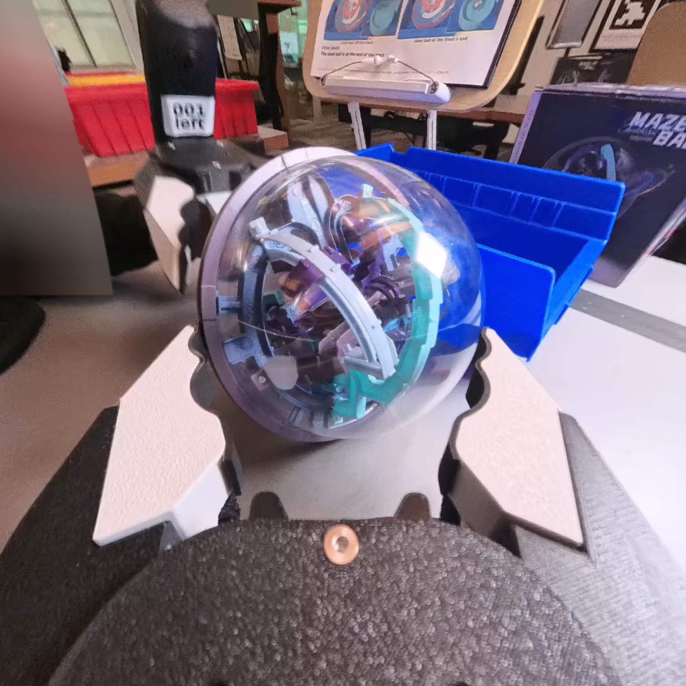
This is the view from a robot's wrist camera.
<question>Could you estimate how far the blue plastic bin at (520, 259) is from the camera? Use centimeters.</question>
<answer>17.8 cm</answer>
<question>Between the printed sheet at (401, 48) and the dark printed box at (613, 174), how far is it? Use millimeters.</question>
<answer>302 mm</answer>
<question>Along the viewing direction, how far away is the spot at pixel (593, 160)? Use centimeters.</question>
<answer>29.7 cm</answer>
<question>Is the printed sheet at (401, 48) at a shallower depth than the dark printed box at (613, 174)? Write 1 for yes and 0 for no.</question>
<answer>0</answer>
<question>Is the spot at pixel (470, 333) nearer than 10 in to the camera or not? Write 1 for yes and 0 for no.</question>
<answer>1</answer>
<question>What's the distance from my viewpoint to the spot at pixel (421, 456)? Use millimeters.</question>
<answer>194 mm</answer>
